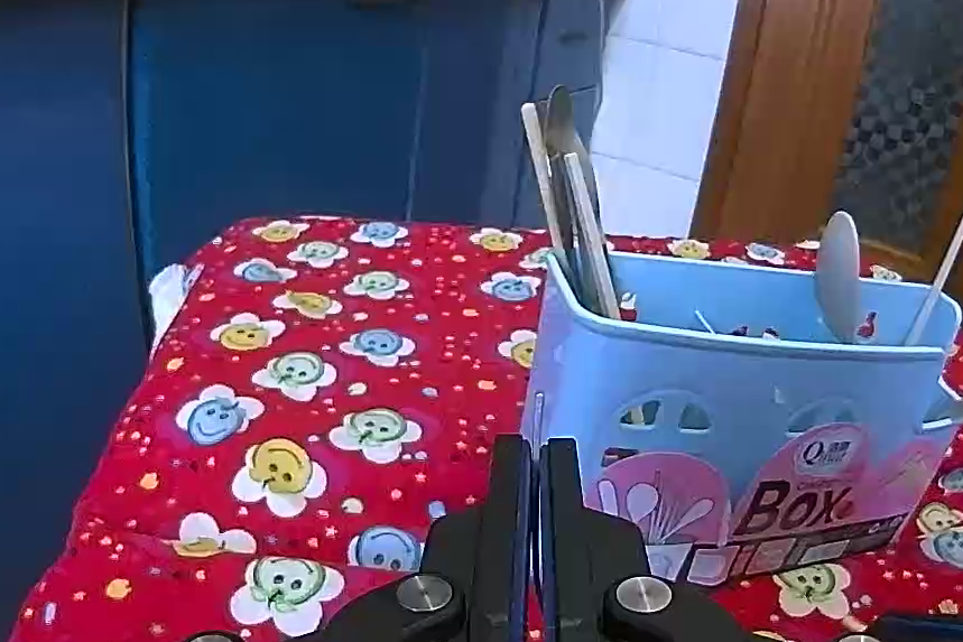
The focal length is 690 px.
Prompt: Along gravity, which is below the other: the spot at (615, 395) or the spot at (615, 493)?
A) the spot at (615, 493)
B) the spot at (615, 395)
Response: A)

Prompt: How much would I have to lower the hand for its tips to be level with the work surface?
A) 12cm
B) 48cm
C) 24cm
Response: A)

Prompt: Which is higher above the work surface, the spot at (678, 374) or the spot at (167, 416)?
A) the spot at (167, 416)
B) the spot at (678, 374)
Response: B)

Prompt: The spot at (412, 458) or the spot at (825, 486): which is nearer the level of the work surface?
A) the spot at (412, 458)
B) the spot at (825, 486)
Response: A)

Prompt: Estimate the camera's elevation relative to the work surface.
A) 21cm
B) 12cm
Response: A)

